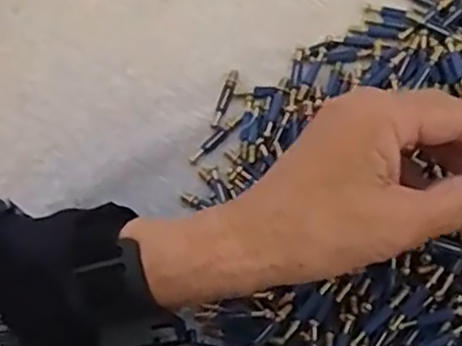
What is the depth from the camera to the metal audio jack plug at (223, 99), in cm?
40.4
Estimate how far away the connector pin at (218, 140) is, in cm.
39.7
